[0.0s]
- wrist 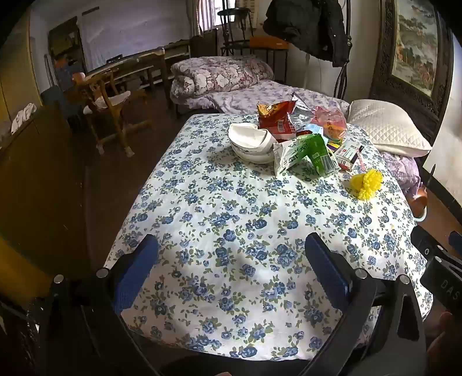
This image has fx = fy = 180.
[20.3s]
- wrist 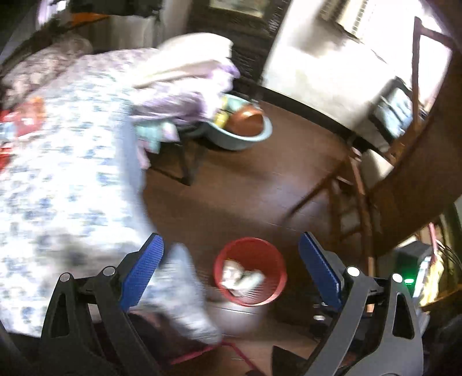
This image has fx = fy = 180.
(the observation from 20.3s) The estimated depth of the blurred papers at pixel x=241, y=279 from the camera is 535 mm.
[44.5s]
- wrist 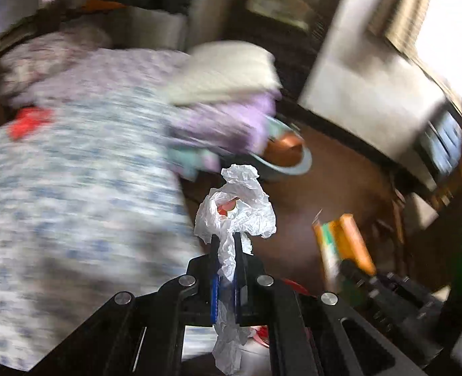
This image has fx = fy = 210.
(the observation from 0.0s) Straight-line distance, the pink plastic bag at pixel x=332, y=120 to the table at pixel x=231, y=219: 244 mm.
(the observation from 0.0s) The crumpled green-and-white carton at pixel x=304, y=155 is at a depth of 264 mm.
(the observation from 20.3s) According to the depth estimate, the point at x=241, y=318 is 522 mm from the camera.
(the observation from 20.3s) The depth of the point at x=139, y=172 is 501 mm.
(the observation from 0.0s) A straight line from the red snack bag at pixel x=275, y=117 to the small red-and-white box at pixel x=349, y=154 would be 159 mm long.
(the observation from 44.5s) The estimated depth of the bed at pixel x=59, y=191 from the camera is 207 mm.
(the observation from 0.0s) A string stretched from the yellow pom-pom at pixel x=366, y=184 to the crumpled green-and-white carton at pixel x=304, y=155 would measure 110 mm.
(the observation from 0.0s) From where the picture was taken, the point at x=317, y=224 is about 215 mm away.
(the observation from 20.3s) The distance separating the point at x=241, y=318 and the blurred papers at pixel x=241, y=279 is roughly 177 mm.
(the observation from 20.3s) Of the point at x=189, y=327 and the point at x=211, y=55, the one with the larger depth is the point at x=211, y=55.
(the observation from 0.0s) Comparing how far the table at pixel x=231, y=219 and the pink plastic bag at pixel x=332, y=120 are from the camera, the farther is the pink plastic bag.
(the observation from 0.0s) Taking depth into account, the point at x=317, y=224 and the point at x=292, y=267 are 69 mm apart.
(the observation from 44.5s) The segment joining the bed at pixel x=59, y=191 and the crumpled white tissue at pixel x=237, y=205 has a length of 247 mm.
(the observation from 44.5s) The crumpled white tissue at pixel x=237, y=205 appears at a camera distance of 136 mm.
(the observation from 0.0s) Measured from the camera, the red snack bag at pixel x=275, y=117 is 268 mm away.
